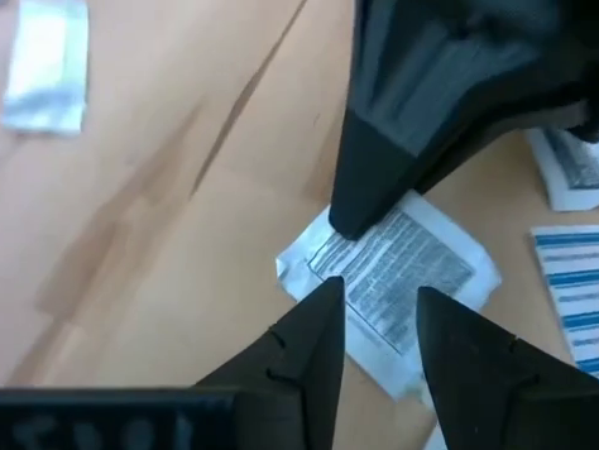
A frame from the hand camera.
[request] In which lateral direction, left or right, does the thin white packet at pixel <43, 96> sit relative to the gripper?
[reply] left
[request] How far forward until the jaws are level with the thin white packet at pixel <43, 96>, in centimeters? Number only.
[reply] 4.5
